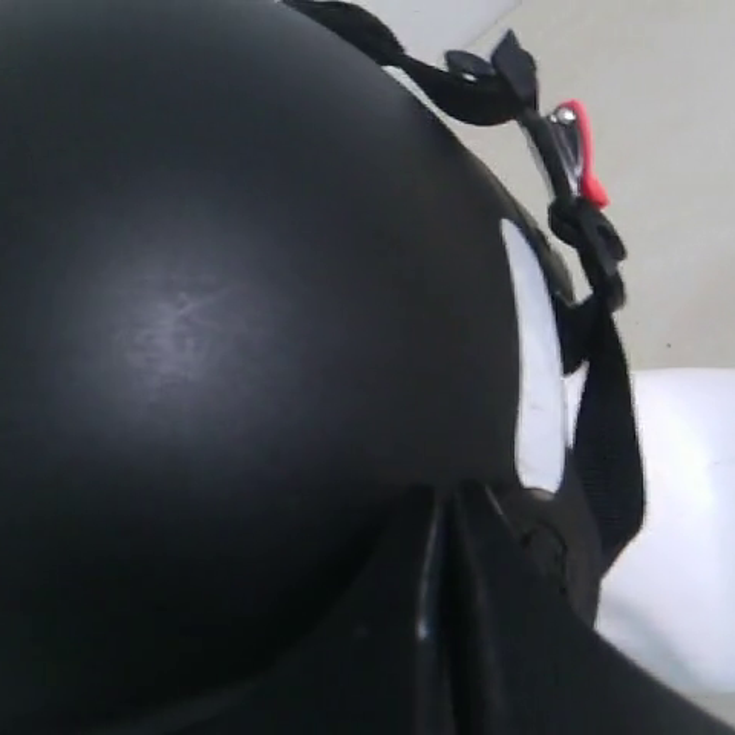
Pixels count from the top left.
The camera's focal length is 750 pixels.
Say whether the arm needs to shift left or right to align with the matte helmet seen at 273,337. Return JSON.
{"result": "left"}
